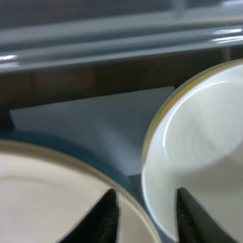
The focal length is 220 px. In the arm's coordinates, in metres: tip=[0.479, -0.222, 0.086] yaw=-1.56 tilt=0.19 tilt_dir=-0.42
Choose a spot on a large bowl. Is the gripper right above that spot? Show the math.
Large bowl: at (13, 196)
Going straight down, the gripper lands at: (143, 163)
Gap right in the image ≈ -0.093 m
Gap up in the image ≈ -0.037 m
Image right, in the arm's axes = (cos(yaw), sin(yaw)) = (cos(-1.56), sin(-1.56)) = (0.011, -1.000)
Image up, in the arm's axes = (-sin(yaw), cos(yaw)) = (1.000, 0.011)
Move = gap right × image right + gap up × image up = -0.093 × (0.011, -1.000) + (-0.037) × (1.000, 0.011) = (-0.038, 0.093) m
Target = tip + move = (0.479, -0.222) + (-0.038, 0.093) = (0.441, -0.129) m
Length of the move = √((-0.038)² + 0.093²) = 0.100 m
Lined up (within 0.02 m)? 0.100 ≥ 0.02, so no
